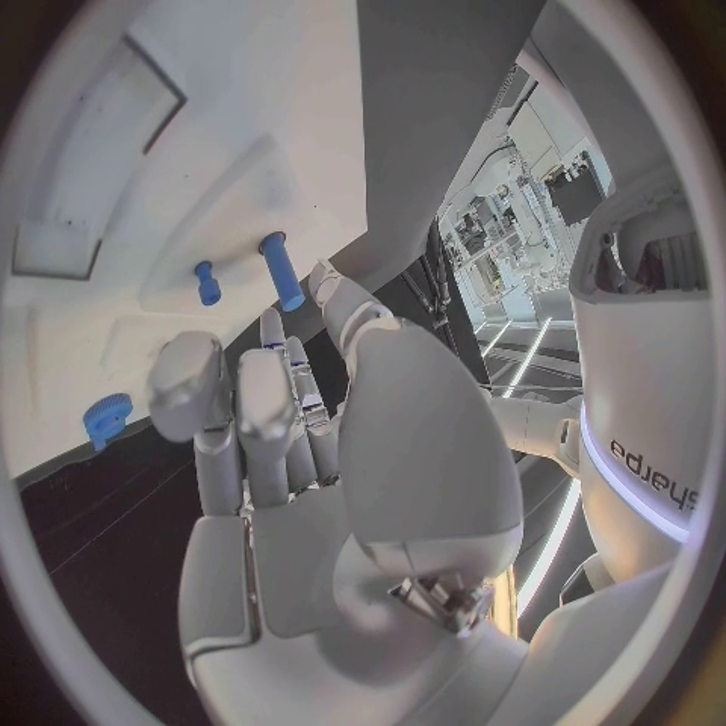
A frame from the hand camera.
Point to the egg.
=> no egg visible
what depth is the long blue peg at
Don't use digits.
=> twelve centimetres
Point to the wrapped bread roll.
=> no wrapped bread roll visible
